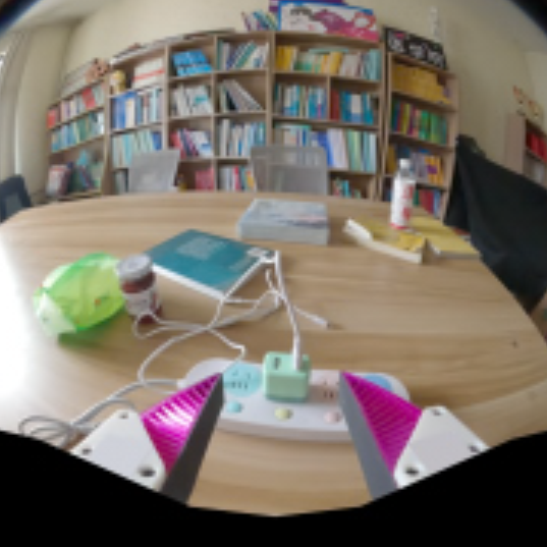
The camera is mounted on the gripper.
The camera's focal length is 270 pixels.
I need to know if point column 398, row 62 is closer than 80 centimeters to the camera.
no
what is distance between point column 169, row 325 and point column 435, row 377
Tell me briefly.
Estimated: 37.9 centimeters.
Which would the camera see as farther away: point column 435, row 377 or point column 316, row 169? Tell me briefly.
Point column 316, row 169 is farther.
